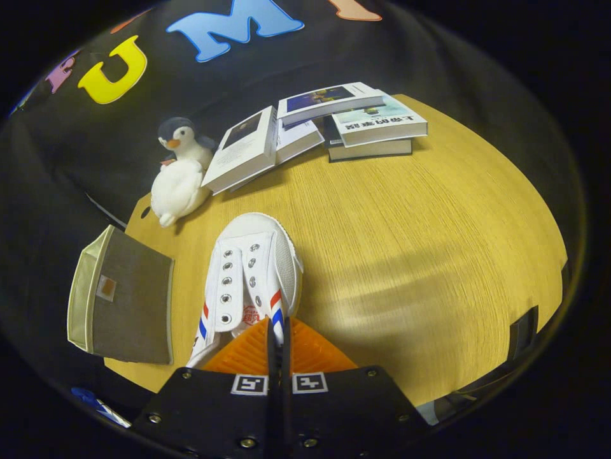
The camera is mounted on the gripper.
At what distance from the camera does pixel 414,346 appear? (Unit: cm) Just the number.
18.5
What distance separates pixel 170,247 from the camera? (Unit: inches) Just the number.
16.9
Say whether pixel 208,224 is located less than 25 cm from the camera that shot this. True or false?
False
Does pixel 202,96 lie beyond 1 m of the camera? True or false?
False
